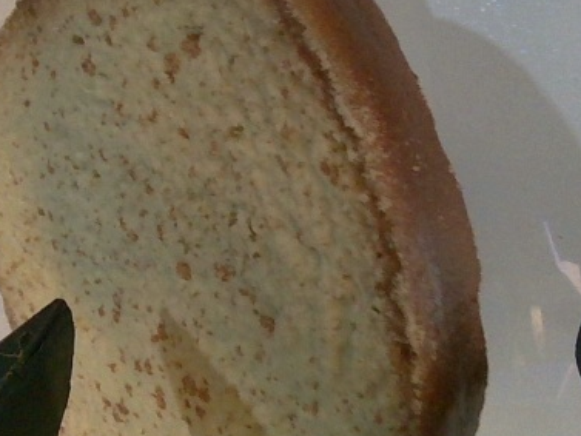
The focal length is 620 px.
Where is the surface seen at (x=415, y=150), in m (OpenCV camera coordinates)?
(0.016, -0.009, 0.077)

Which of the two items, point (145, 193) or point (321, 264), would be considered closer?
point (321, 264)

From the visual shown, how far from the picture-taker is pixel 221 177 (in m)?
0.10

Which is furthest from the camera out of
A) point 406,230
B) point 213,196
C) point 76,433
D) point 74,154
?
point 76,433

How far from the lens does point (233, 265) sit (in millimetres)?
99

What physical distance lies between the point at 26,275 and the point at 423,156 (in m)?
0.12

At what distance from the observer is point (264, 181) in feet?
0.29

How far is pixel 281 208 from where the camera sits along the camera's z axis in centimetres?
8.8

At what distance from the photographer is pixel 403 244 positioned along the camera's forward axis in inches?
2.97

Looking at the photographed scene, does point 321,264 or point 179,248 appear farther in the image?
point 179,248

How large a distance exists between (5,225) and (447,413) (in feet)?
0.40

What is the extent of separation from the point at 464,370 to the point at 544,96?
0.06m

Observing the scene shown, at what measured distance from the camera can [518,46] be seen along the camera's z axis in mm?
120

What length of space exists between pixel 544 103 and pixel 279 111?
2.56 inches

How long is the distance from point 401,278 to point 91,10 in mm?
72

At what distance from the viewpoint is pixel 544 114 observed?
122 millimetres

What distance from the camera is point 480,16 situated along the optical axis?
121mm

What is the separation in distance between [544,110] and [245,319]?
0.07 metres

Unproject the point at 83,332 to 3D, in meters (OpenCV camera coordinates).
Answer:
(-0.047, 0.026, 0.139)

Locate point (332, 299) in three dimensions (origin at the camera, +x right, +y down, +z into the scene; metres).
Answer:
(0.006, 0.011, 0.086)

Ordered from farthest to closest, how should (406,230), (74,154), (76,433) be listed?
(76,433)
(74,154)
(406,230)

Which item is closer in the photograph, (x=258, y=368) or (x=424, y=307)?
(x=424, y=307)

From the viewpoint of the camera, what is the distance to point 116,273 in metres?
0.12
